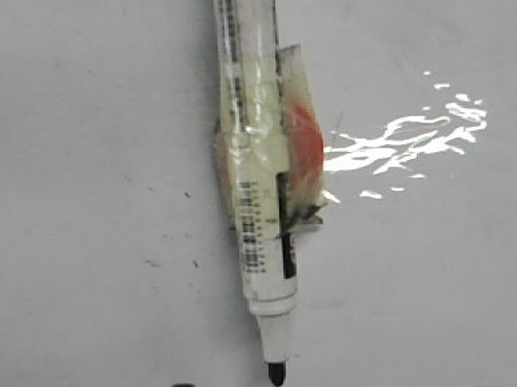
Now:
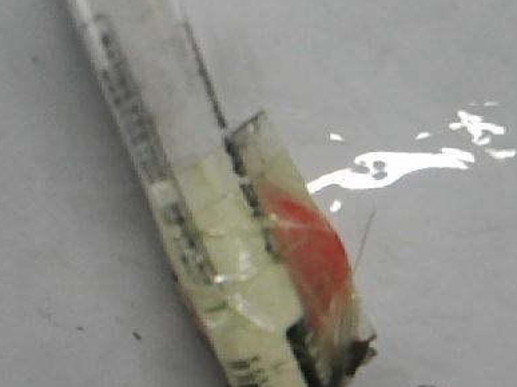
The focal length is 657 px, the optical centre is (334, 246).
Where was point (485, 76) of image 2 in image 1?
[413, 23]
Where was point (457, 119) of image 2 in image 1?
[395, 51]
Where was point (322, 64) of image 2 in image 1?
[307, 12]
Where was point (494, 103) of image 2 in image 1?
[420, 41]
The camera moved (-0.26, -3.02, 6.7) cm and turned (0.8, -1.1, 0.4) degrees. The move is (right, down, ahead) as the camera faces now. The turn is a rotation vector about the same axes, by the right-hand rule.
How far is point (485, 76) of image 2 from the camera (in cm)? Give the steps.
Match in image 1: (413, 23)
Lens distortion: small
Corrected for the turn = (413, 23) rotated by (-0.8, 1.1, -0.4) degrees = (424, 32)
Disparity in x = 424 − 485 = -61 px
Pixels from centre = 424 − 334 = 90 px
Depth = (focal length × move right − pixels from centre × move ahead) / disparity = (657 × (-0.26) − 90 × 6.7) / (-61) = (-170.82 − 603) / (-61) = -773.82 / (-61) = 12.7 cm
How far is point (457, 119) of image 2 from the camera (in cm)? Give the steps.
Match in image 1: (395, 51)
Lens distortion: small
Corrected for the turn = (395, 51) rotated by (-0.8, 1.1, -0.4) degrees = (406, 60)
Disparity in y = 60 − 119 = -59 px
Pixels from centre = 60 − 246 = -186 px
Depth = (focal length × move down − pixels from centre × move ahead) / disparity = (657 × (-3.02) − (-186) × 6.7) / (-59) = (-1984.14 − (-1246.2)) / (-59) = -737.94 / (-59) = 12.5 cm
